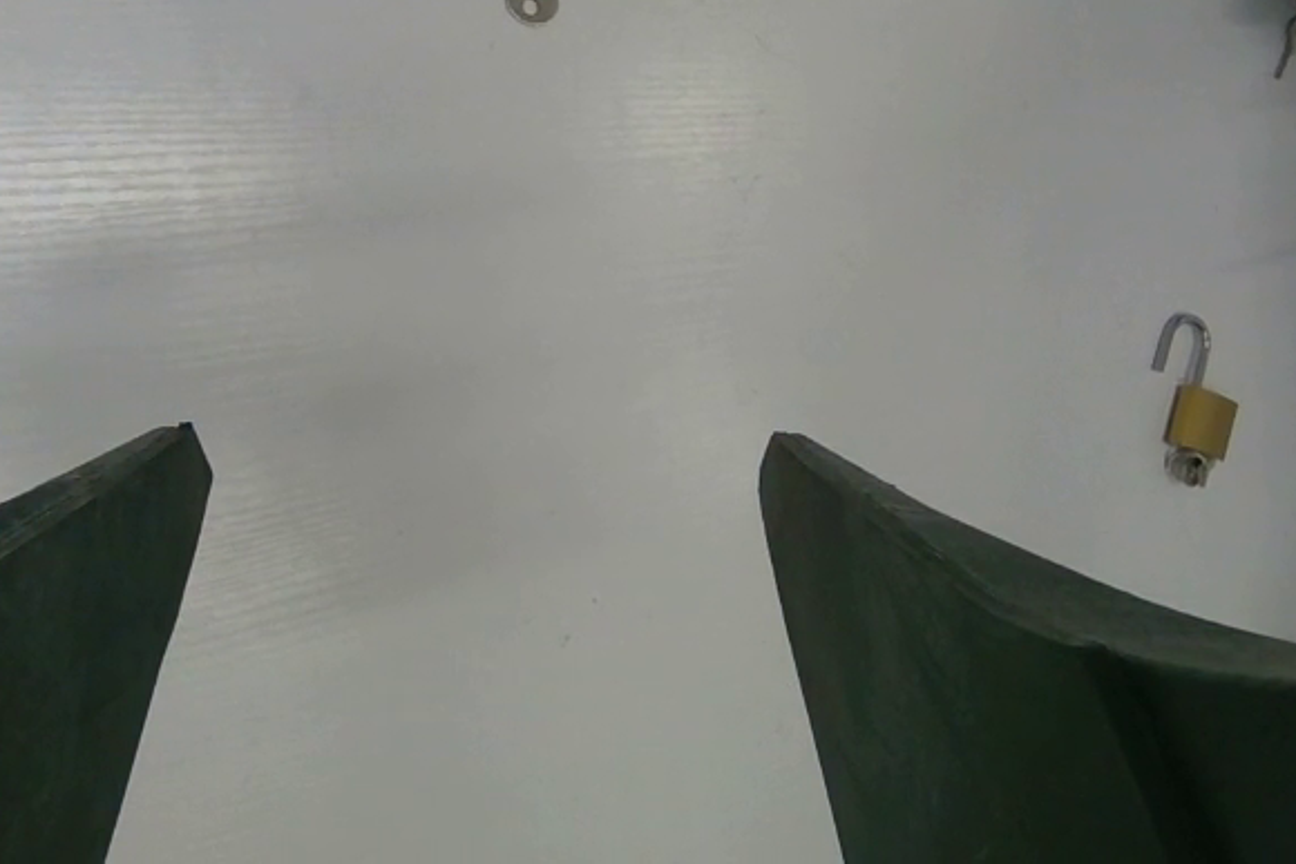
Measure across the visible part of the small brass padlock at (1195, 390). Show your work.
Actual size ≈ 8.5 cm
Edges: (1185, 312), (1207, 478)
Size in the image = √((1207 − 1185)² + (478 − 312)²) = 167 px
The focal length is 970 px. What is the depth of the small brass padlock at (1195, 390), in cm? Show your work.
Distance from the camera = focal length × actual size / size in the image = 970 × 8.5 / 167 = 49.4 cm
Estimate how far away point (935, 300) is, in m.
0.418
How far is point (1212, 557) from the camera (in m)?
0.512
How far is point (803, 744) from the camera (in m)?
0.413
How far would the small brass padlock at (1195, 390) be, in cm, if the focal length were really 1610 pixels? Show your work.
Distance from the camera = focal length × actual size / size in the image = 1610 × 8.5 / 167 = 81.9 cm
